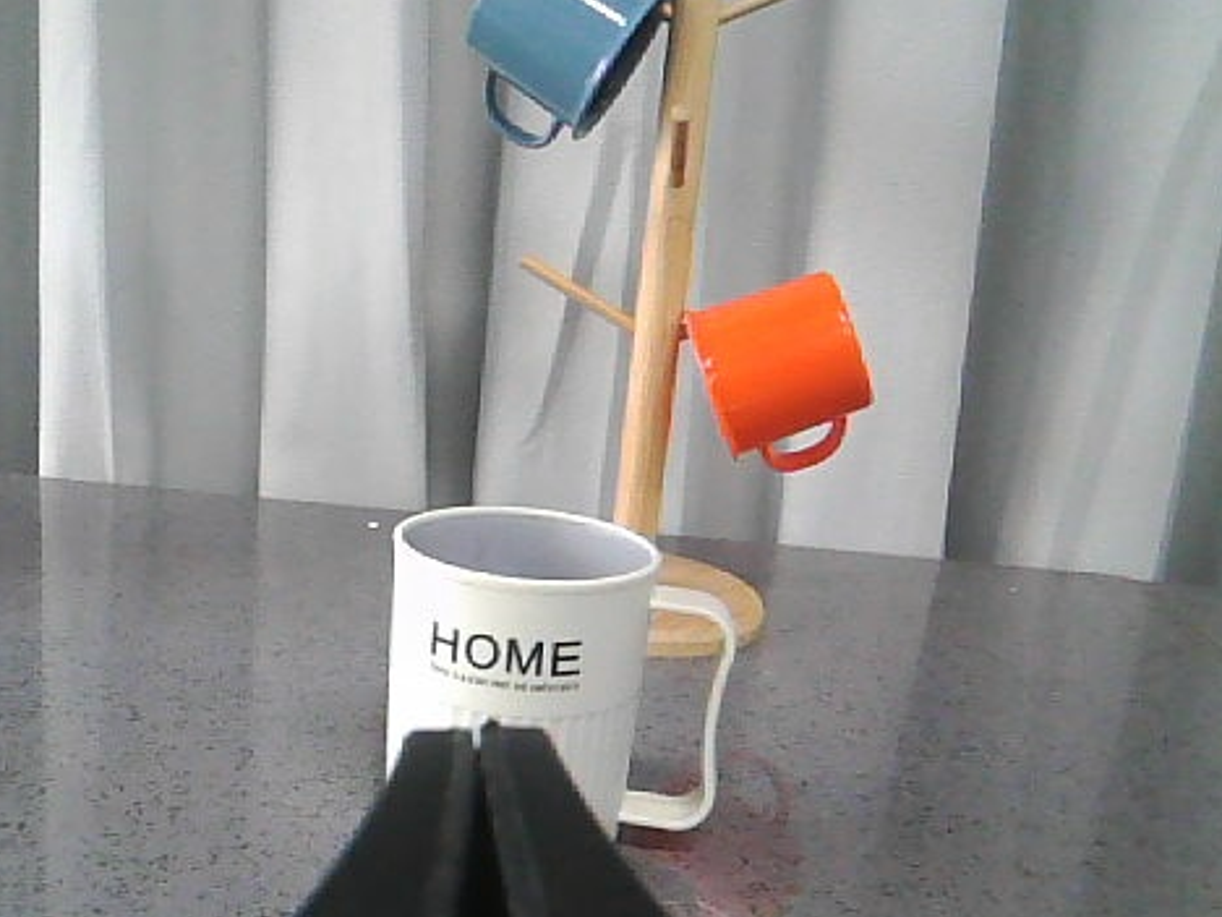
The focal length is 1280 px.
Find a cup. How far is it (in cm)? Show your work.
Location: (565, 19)
Endpoints: (477, 0), (622, 83)
Size in pixels = √((622 - 477)² + (83 - 0)²) = 167 px
True size ≈ 7.2 cm
Depth = focal length × true size / size in pixels = 1280 × 7.2 / 167 = 55.2 cm
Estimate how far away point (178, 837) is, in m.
0.402
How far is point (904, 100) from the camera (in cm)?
68.7
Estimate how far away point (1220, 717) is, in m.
0.560
